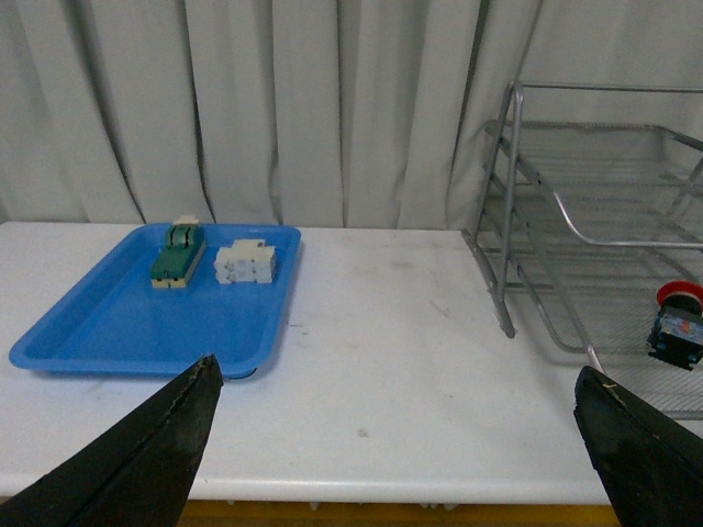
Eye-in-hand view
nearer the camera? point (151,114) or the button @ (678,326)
The button @ (678,326).
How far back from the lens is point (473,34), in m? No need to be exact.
0.57 metres.
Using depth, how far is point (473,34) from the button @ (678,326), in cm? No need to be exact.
43 centimetres.
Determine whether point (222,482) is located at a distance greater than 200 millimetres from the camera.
Yes.
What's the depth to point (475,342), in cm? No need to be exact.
51 centimetres.
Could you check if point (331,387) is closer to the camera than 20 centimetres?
No.
